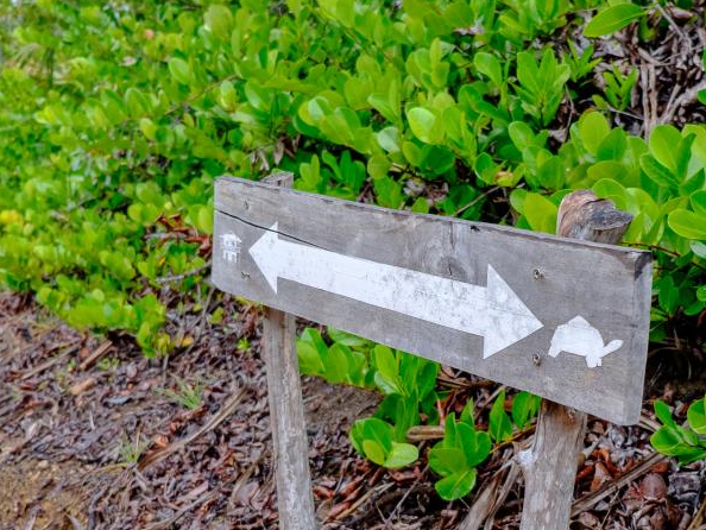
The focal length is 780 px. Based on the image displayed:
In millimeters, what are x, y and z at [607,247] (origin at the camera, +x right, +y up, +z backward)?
(414, 28, -1231)

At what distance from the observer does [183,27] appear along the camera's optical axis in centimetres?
409

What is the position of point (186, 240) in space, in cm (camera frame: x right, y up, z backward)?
(-87, 12, -426)

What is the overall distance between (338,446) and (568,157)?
1.35 metres

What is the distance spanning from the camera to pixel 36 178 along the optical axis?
5.30 meters

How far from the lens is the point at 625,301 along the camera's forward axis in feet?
3.96

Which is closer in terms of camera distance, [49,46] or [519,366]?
[519,366]

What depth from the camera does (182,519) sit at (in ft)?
9.75

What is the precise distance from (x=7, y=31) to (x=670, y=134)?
1072cm

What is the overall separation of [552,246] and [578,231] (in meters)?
0.07

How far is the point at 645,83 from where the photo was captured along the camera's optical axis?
2.60 meters

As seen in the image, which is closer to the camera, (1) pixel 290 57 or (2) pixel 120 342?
(1) pixel 290 57

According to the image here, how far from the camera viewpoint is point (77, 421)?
12.9 feet

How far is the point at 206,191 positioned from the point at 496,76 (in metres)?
1.96

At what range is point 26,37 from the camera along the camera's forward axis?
18.3 ft

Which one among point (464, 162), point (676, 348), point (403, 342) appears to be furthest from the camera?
point (464, 162)

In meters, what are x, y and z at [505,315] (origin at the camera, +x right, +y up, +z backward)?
(0.28, -0.09, -1.41)

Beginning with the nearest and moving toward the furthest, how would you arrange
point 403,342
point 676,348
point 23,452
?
point 403,342
point 676,348
point 23,452

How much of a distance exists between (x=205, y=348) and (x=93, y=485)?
2.69 ft

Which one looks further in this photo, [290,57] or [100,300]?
[100,300]

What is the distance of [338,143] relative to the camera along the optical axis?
260cm

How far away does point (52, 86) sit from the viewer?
723cm

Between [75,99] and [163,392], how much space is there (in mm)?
3195
